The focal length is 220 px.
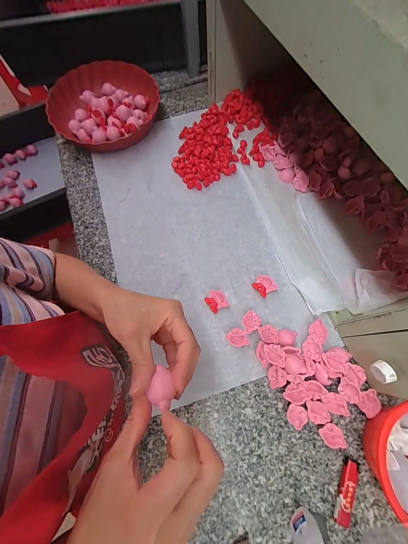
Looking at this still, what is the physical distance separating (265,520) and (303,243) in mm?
411

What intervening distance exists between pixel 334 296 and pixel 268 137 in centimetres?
35.9

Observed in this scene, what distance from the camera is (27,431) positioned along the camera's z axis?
188mm

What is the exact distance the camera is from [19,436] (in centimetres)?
18.3

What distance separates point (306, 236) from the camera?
1.336ft

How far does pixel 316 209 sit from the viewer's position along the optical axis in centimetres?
42.6

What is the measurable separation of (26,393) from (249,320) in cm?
29.3

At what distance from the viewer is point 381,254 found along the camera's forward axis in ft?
1.252

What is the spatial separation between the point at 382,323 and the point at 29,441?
0.384m

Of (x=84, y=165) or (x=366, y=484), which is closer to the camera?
(x=366, y=484)

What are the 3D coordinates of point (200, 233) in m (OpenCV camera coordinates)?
(-0.007, -0.076, 0.437)

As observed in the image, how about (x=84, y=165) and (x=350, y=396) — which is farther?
(x=84, y=165)

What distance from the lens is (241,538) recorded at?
0.289 m

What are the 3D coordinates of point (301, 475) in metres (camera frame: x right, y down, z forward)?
(0.136, 0.284, 0.310)

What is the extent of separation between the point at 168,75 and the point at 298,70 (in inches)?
13.15

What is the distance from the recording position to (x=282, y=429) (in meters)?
0.328

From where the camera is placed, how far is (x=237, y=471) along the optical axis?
0.314m

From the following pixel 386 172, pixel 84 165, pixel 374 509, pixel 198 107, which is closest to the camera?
pixel 374 509

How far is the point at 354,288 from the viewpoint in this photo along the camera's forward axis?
1.195 ft

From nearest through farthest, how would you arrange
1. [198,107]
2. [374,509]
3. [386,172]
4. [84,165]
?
[374,509] → [386,172] → [84,165] → [198,107]

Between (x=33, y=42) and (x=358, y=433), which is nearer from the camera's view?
(x=358, y=433)

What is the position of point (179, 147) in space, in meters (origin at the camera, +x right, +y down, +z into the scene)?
(-0.055, -0.282, 0.503)

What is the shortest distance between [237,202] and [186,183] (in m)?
0.118
